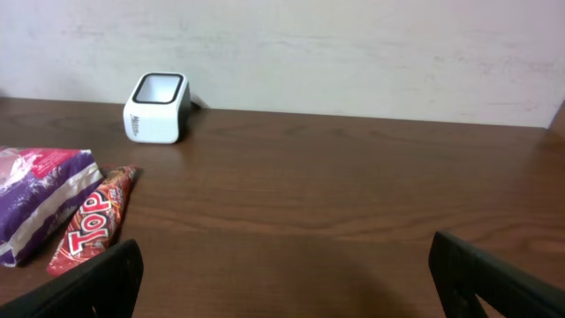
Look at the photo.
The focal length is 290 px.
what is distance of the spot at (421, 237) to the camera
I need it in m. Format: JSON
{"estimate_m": 0.324}
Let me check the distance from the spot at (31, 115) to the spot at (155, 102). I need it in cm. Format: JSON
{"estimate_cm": 29.4}
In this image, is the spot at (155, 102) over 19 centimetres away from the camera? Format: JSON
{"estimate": true}
